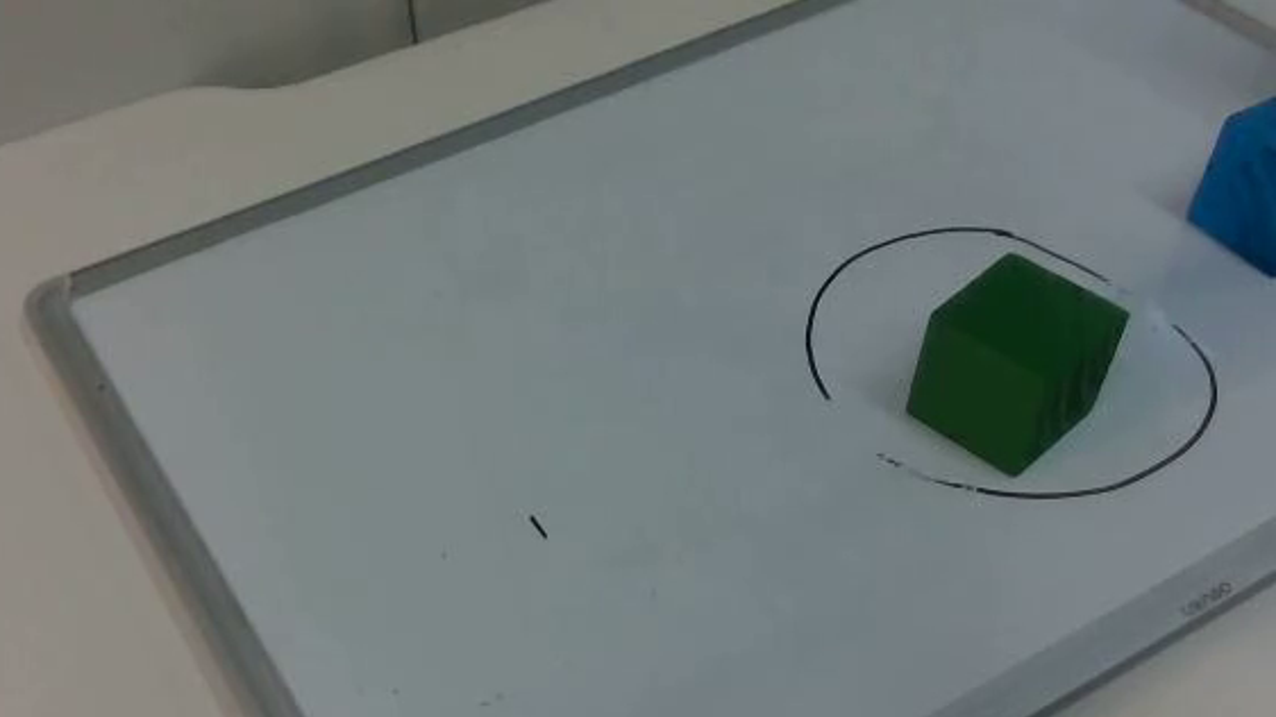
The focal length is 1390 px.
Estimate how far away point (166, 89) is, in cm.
70.7
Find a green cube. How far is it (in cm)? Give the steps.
Position in the image: (1013, 361)
Edges: (965, 449), (1058, 275)
Span in the image = sqrt((1058 - 965)**2 + (449 - 275)**2) = 197 px
Actual span ~ 6.9 cm
Distance = focal length * actual span / span in the image = 1390 * 6.9 / 197 = 48.7 cm
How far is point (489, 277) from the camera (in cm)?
59.7
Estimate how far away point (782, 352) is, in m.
0.558
